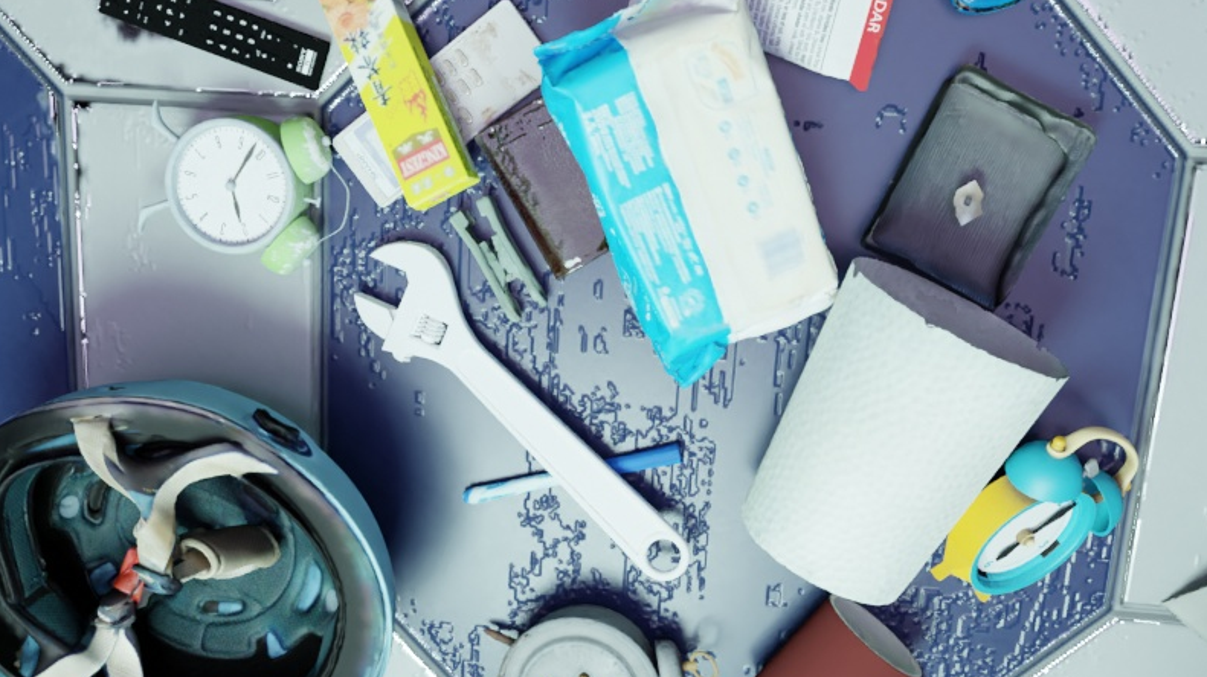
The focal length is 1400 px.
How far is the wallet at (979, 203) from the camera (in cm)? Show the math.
Opposite edges: (1028, 96), (931, 280)
Physical size ≈ 11.8 cm
Size in the image = √((1028 - 931)² + (280 - 96)²) = 208 px
Distance from the camera = focal length × physical size / size in the image = 1400 × 11.8 / 208 = 79.4 cm
